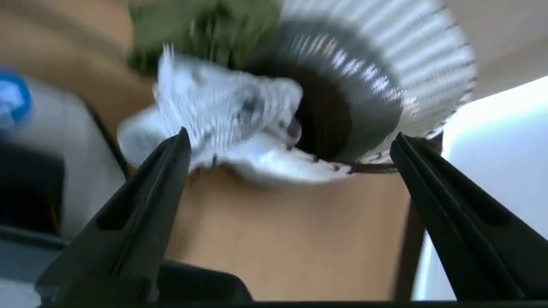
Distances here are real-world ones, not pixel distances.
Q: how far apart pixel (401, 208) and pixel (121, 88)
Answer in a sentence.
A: The direct distance between pixel (401, 208) and pixel (121, 88) works out to 33.0 inches.
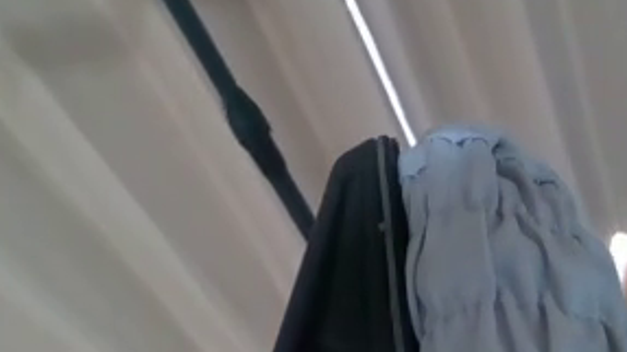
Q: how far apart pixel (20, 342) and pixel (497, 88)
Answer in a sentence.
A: The direct distance between pixel (20, 342) and pixel (497, 88) works out to 33.2 inches.
